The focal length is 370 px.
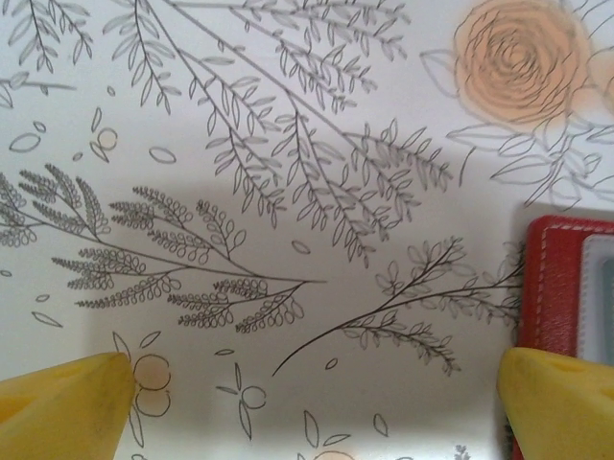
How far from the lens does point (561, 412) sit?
0.237 feet

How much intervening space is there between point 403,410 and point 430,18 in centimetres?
11.3

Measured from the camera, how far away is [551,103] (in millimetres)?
108

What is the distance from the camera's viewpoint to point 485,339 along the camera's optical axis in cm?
10.6

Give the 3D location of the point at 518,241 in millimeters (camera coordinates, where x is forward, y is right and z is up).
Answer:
(106, 60, -3)

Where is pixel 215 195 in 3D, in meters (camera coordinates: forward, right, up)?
(0.106, -0.027, 0.010)

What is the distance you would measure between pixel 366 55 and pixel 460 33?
28 mm

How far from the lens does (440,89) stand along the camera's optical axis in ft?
0.353

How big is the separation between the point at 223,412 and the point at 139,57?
105 mm

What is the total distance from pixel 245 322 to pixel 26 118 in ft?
0.282

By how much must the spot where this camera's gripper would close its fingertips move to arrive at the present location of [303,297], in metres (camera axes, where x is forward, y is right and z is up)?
(0.012, -0.004, 0.015)

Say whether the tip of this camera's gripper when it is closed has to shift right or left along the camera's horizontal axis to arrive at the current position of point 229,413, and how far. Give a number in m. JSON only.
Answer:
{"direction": "left", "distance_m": 0.024}

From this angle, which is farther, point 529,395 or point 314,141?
point 314,141

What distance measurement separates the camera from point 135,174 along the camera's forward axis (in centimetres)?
10.6

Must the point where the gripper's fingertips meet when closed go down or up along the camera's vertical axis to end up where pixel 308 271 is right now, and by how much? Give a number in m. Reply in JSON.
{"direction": "up", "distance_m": 0.023}

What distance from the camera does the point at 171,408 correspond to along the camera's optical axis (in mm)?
104

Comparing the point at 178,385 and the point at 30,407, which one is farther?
the point at 178,385

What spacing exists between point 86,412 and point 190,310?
3.5 cm

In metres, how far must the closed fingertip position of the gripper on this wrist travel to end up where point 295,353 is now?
0.013

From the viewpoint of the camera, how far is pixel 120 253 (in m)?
0.105

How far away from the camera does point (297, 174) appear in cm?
10.7

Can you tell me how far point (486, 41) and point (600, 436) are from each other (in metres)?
0.101

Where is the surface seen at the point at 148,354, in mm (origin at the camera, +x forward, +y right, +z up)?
(105, -46, -35)

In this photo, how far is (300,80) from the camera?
0.352ft
